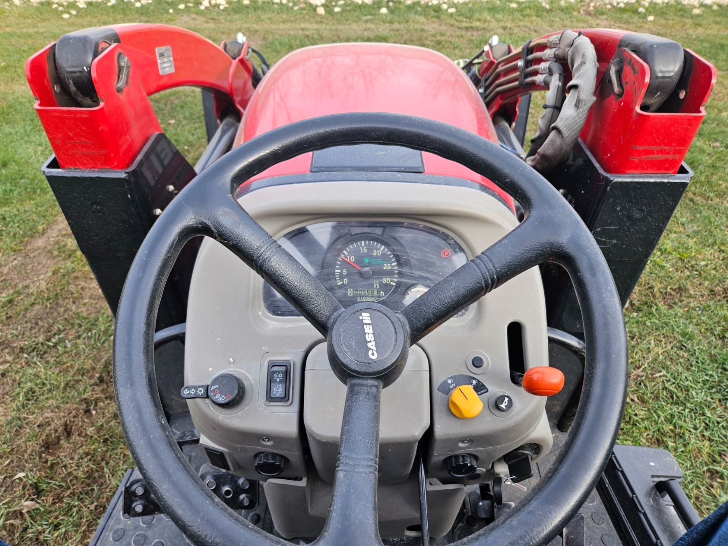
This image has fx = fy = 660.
> Tell me which of the instrument cluster and the steering wheel center cap at [368, 343] sits nearer to the lens.
the steering wheel center cap
> Hey, how wide's the steering wheel center cap at [368, 343]?
approx. 6.6 cm
> Determine the distance from the steering wheel center cap at [368, 343] to the instrument cluster at [369, 262].
approx. 19.9 cm
> What's the real length of the instrument cluster, longest dimension?
approx. 22.3 cm
